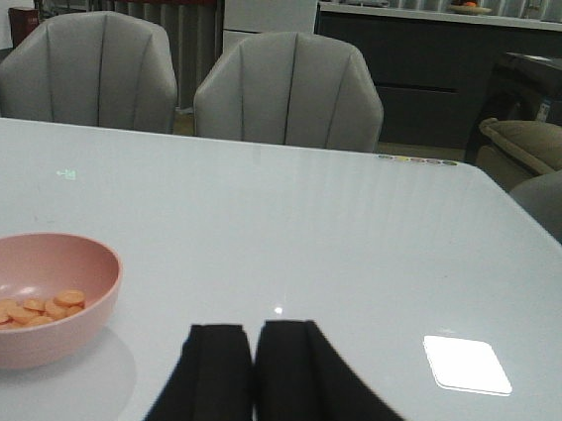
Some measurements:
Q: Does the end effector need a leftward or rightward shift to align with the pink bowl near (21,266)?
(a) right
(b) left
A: (b) left
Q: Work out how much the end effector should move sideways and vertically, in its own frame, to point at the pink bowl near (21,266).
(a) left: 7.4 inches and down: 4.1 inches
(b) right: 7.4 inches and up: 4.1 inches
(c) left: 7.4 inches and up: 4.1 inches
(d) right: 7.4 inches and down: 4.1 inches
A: (a) left: 7.4 inches and down: 4.1 inches
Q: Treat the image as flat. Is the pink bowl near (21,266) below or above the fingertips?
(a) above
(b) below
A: (a) above
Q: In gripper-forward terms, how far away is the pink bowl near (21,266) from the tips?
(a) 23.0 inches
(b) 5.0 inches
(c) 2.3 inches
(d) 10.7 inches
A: (d) 10.7 inches
